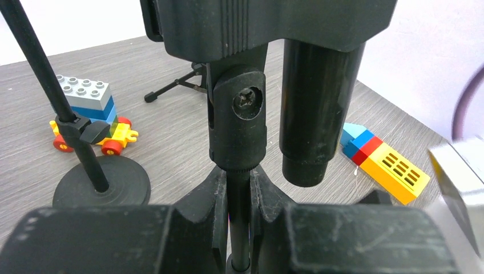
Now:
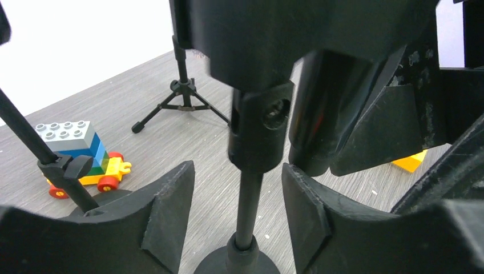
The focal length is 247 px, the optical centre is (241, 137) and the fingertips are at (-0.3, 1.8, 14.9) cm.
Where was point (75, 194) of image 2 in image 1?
[84, 156]
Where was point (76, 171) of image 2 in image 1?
[92, 136]
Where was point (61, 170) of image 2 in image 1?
[78, 131]
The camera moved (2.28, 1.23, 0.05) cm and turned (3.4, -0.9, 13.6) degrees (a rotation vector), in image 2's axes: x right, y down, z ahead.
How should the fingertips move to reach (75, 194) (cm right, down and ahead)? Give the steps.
Match in image 1: (84, 156)
Lens distortion: small
With the camera's turn undone = (84, 156) rotated by (-3.4, 0.9, -13.6) degrees = (98, 207)
Disparity in x = 98 - 75 = 23 px
Pixels from centre = 98 - 241 = -143 px
Depth = (focal length * move right - pixels from centre * move ahead) / disparity = (247 * 2.28 - (-143) * 0.05) / 23 = (563.16 - (-7.15)) / 23 = 570.31 / 23 = 24.8 cm
Right of the camera ≈ -16.9 cm
Down from the camera ≈ 5.8 cm
Offset = (right, down, depth) - fingertips = (-16.9, 5.8, 24.8) - (-0.3, 1.8, 14.9) = (-16.6, 4.0, 9.9) cm
Between the fingers? no
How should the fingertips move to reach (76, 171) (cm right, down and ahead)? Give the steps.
Match in image 1: (92, 136)
Lens distortion: small
With the camera's turn undone = (92, 136) rotated by (-3.4, 0.9, -13.6) degrees = (102, 185)
Disparity in x = 102 - 76 = 26 px
Pixels from centre = 102 - 241 = -139 px
Depth = (focal length * move right - pixels from centre * move ahead) / disparity = (247 * 2.28 - (-139) * 0.05) / 26 = (563.16 - (-6.95)) / 26 = 570.11 / 26 = 21.9 cm
Right of the camera ≈ -14.9 cm
Down from the camera ≈ 3.0 cm
Offset = (right, down, depth) - fingertips = (-14.9, 3.0, 21.9) - (-0.3, 1.8, 14.9) = (-14.6, 1.2, 7.0) cm
Between the fingers? no
